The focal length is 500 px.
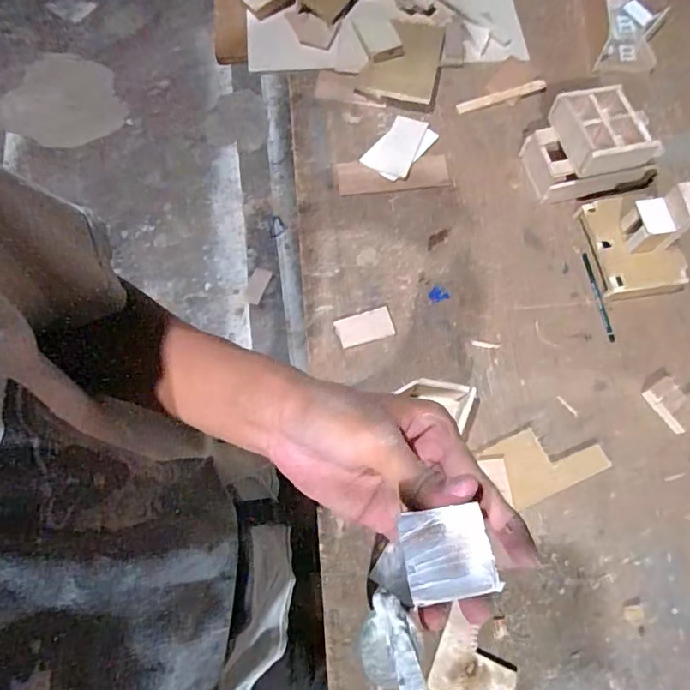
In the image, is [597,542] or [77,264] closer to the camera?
[77,264]

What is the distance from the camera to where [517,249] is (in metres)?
0.749

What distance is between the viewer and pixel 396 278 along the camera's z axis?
735 millimetres

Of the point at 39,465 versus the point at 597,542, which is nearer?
the point at 39,465

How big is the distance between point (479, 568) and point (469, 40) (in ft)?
3.042

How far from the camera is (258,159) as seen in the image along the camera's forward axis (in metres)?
1.718

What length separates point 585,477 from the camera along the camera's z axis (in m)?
0.630

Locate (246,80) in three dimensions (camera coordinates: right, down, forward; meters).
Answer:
(-0.342, -0.927, 1.743)

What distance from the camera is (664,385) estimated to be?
0.659m

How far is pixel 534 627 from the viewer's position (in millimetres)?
582

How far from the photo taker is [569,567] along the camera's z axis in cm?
60.1

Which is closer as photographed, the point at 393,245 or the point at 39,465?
the point at 39,465

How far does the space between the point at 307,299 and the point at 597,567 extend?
0.504 meters

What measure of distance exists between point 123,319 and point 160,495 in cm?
11.7

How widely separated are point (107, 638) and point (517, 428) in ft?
1.739

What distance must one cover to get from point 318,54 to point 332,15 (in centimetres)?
8.7

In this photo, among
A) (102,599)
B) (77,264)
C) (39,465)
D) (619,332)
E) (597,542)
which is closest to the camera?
(39,465)

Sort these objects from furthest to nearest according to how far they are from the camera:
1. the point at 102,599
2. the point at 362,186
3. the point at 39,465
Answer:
the point at 362,186
the point at 102,599
the point at 39,465

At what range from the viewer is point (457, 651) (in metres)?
0.575

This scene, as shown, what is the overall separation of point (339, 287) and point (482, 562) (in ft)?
1.837

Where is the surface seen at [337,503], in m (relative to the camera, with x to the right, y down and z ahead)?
(-0.004, 0.086, 0.279)

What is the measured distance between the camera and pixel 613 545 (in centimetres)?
60.6

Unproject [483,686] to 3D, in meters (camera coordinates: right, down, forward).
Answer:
(0.153, 0.376, 0.563)
